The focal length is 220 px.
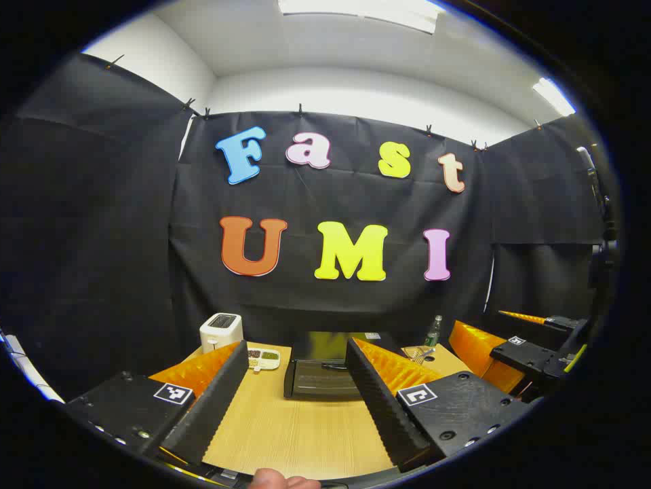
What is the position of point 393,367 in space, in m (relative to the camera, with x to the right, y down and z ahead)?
(0.040, 0.076, 0.098)

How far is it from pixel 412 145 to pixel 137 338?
5.633ft

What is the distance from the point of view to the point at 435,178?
1031mm

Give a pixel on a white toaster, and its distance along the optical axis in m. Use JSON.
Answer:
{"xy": [221, 331], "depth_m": 0.578}

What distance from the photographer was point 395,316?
94.3 centimetres

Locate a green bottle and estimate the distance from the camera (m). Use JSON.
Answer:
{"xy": [432, 331], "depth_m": 0.733}

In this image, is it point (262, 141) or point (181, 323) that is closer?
point (181, 323)

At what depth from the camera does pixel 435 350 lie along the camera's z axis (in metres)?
0.76

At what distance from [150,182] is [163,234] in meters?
0.27

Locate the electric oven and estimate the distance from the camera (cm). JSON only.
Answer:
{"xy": [324, 370], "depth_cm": 44.5}

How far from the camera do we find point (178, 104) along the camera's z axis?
68.6cm

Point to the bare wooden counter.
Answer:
[291,435]

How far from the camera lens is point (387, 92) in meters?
1.08

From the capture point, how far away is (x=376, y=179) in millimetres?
1010

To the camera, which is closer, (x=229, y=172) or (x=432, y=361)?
(x=432, y=361)

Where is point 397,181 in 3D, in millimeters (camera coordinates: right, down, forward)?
(369, -358, 1013)

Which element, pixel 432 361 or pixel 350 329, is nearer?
pixel 432 361

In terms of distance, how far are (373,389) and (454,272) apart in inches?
44.10

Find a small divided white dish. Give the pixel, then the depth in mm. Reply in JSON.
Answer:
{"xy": [263, 358], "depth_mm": 647}

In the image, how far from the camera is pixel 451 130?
3.642 ft

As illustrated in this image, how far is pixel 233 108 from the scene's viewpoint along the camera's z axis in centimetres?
95.6

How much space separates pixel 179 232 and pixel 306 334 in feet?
2.37
